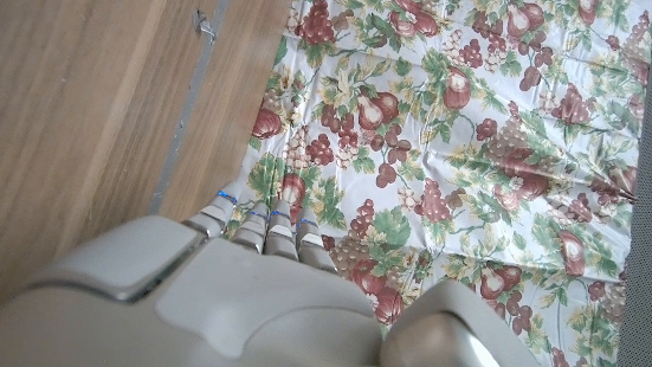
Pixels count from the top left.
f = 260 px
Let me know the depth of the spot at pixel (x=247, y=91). about 15.4 inches
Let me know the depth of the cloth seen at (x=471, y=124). about 21.0 inches
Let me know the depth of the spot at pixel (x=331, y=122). about 20.6 inches
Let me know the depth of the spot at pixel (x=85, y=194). about 5.9 inches
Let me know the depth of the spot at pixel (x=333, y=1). about 20.5 inches
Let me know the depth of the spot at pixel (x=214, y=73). about 10.6 inches
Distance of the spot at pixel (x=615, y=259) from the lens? about 21.4 inches
